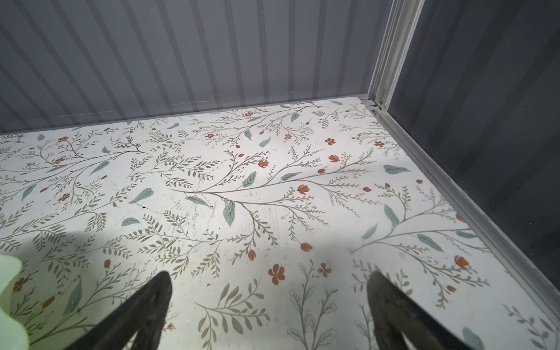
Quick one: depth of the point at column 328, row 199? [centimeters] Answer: 24.4 cm
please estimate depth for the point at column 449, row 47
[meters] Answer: 0.289 m
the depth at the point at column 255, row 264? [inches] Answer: 7.7 in
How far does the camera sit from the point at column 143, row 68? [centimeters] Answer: 39.7 cm
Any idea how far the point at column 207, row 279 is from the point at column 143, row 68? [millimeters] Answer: 408 mm
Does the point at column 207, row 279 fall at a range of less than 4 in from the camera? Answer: no
